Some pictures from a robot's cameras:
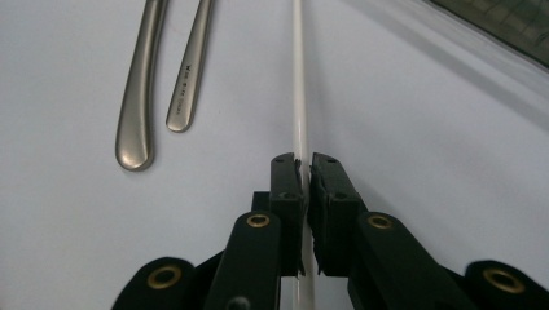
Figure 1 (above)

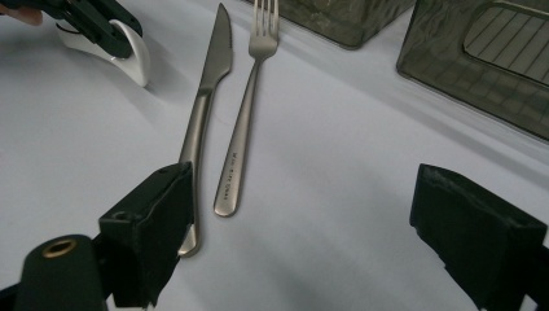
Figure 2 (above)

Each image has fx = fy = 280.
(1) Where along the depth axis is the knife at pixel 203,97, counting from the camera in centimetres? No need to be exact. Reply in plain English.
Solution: I'd say 20 cm.
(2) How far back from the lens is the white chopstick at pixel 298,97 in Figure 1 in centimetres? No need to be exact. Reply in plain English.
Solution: That's 15 cm.
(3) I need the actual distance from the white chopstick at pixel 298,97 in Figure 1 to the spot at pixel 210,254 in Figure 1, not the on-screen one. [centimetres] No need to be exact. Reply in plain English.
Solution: Around 9 cm, point to point.
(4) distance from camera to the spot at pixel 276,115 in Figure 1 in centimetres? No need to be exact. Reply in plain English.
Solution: Around 15 cm.
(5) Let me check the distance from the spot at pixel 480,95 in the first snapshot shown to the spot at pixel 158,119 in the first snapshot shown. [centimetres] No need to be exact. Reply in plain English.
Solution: approx 17 cm
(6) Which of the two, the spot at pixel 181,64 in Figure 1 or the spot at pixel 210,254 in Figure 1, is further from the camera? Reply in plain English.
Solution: The spot at pixel 181,64 in Figure 1, I'd say.
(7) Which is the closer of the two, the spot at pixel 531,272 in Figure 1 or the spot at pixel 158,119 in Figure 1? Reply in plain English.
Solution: The spot at pixel 531,272 in Figure 1, by the look of it.
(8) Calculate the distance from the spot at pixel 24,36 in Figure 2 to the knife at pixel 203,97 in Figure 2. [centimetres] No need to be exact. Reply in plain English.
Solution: approx 22 cm
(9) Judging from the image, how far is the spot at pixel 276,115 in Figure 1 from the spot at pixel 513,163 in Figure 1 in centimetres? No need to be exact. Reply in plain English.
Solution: 11 cm
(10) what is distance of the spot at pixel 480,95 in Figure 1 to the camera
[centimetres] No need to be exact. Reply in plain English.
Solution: 14 cm from the camera.
